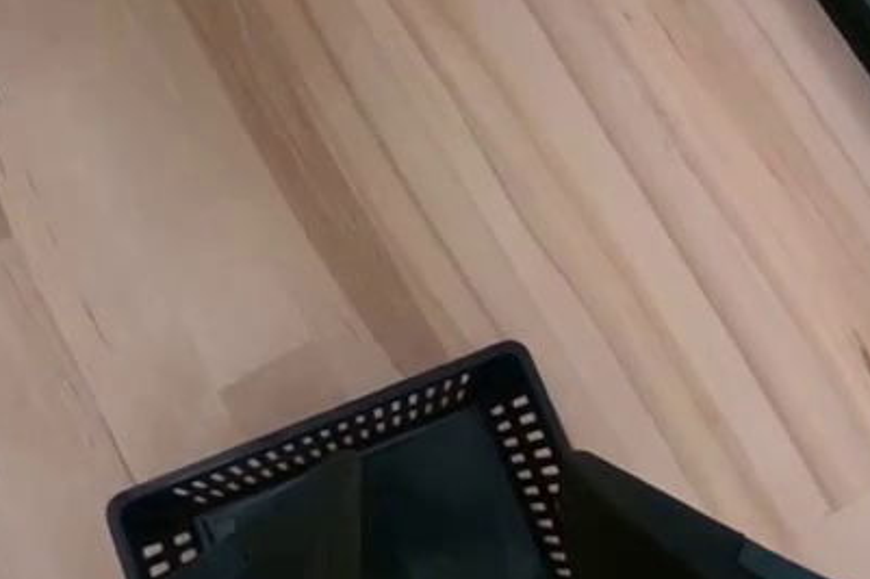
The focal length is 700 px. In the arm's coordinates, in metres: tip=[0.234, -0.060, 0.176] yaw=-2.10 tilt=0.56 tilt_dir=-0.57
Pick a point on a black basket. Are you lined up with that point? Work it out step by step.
Black basket: at (458, 439)
Spot straight below the gripper: (413, 488)
Error right in the image ≈ 0.019 m
Error up in the image ≈ 0.021 m
Image right, in the arm's axes = (cos(yaw), sin(yaw)) = (cos(-2.10), sin(-2.10)) = (-0.505, -0.863)
Image up, in the arm's axes = (-sin(yaw), cos(yaw)) = (0.863, -0.505)
Move = error right · image right + error up · image up = 0.019 · (-0.505, -0.863) + 0.021 · (0.863, -0.505) = (0.009, -0.027) m
New position = tip + move = (0.234, -0.060) + (0.009, -0.027) = (0.243, -0.087) m
Length of the move = √(0.009² + (-0.027)²) = 0.028 m
Lined up (within 0.02 m)? 0.028 ≥ 0.02, so no
